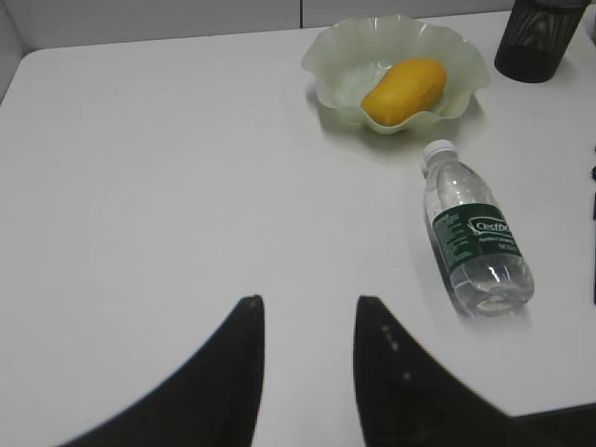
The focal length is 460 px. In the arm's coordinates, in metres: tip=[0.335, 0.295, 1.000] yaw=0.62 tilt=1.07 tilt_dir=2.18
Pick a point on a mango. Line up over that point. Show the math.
Mango: at (411, 88)
Where the gripper would land: below the image
Error right in the image: about 0.122 m
Error up in the image: about 0.374 m
Image right, in the arm's axes = (cos(yaw), sin(yaw)) = (cos(0.62), sin(0.62)) = (0.814, 0.581)
Image up, in the arm's axes = (-sin(yaw), cos(yaw)) = (-0.581, 0.814)
Move = error right * image right + error up * image up = 0.122 * (0.814, 0.581) + 0.374 * (-0.581, 0.814) = (-0.118, 0.375) m
Goal = tip + move = (0.335, 0.295) + (-0.118, 0.375) = (0.217, 0.670) m
Distance to move = sqrt((-0.118)^2 + 0.375^2) = 0.393 m
Lined up already (within 0.02 m)? 0.393 >= 0.02, so no
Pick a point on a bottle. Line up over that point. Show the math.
Bottle: at (491, 279)
Where the gripper would land: below the image
Error right in the image: about 0.149 m
Error up in the image: about 0.137 m
Image right, in the arm's axes = (cos(yaw), sin(yaw)) = (cos(0.62), sin(0.62)) = (0.814, 0.581)
Image up, in the arm's axes = (-sin(yaw), cos(yaw)) = (-0.581, 0.814)
Move = error right * image right + error up * image up = 0.149 * (0.814, 0.581) + 0.137 * (-0.581, 0.814) = (0.042, 0.198) m
Goal = tip + move = (0.335, 0.295) + (0.042, 0.198) = (0.377, 0.493) m
Distance to move = sqrt(0.042^2 + 0.198^2) = 0.202 m
Lined up already (within 0.02 m)? 0.202 >= 0.02, so no
